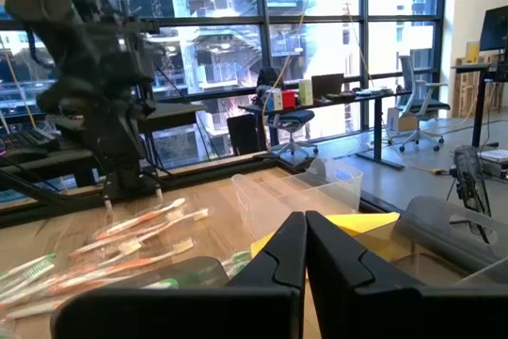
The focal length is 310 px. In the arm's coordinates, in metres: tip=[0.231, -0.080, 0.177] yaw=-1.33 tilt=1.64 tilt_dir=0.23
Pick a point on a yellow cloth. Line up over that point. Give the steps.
Yellow cloth: pixel (356, 224)
Where the gripper would land: below the picture
Gap right in the picture ≈ 0.082 m
Gap up in the picture ≈ 0.286 m
Picture right, in the arm's axes = (cos(yaw), sin(yaw)) = (cos(-1.33), sin(-1.33)) = (0.238, -0.971)
Picture up, in the arm's axes = (-sin(yaw), cos(yaw)) = (0.971, 0.238)
Move = gap right * picture right + gap up * picture up = 0.082 * (0.238, -0.971) + 0.286 * (0.971, 0.238) = (0.297, -0.012) m
New position = tip + move = (0.231, -0.080) + (0.297, -0.012) = (0.528, -0.092) m
Distance to move = sqrt(0.297^2 + (-0.012)^2) = 0.297 m
Lined up before moving (within 0.02 m)? 0.297 >= 0.02, so no
